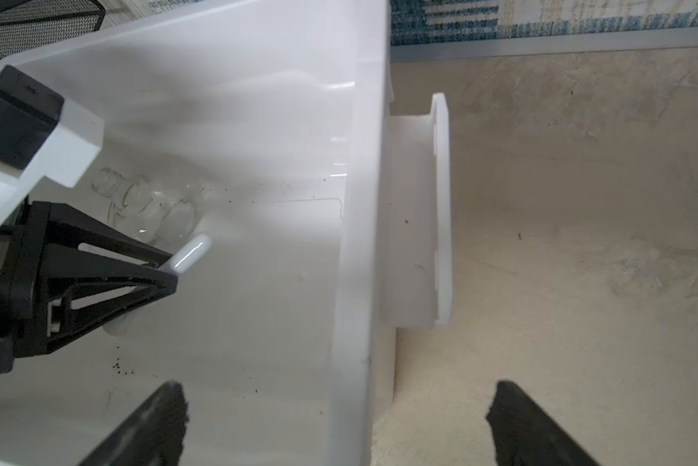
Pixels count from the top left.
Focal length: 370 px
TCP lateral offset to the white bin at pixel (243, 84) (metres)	0.06 to the left
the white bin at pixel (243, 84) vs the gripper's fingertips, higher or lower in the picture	higher
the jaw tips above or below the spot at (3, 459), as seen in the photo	above
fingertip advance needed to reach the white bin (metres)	0.20
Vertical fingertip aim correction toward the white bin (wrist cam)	up
